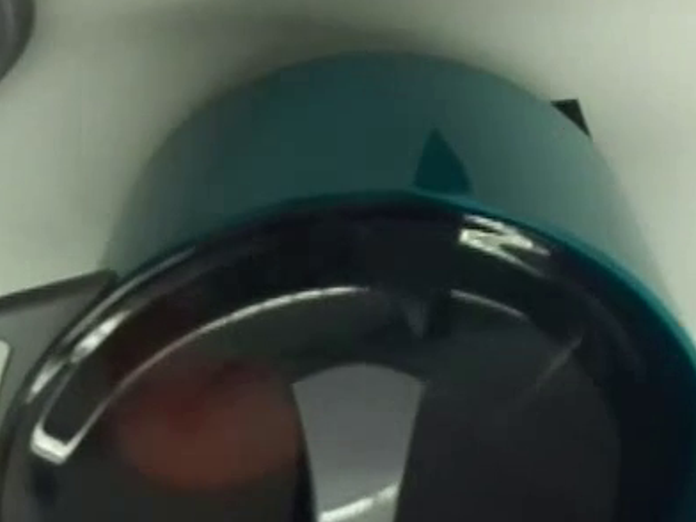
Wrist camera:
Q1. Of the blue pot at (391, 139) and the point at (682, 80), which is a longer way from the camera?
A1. point at (682, 80)

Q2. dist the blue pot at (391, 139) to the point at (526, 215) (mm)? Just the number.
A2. 30

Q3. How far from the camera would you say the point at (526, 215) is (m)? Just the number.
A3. 0.195

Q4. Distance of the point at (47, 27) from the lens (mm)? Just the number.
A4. 264

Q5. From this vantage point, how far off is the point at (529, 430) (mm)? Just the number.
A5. 208

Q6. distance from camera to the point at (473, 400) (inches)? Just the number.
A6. 8.0

